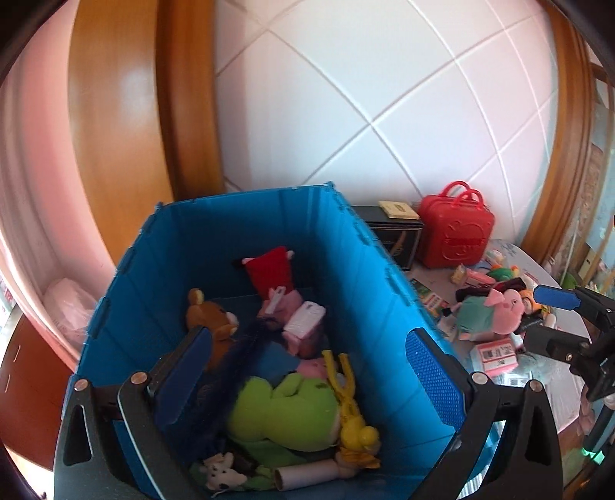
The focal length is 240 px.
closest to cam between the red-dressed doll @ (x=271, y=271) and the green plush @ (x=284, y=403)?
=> The green plush.
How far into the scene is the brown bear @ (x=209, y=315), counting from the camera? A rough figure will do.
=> 45 cm.
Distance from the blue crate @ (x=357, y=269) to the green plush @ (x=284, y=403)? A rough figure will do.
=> 24 cm.
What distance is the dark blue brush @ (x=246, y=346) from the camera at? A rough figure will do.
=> 39 cm.
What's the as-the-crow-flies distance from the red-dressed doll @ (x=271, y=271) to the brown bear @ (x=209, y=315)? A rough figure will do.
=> 17 cm.
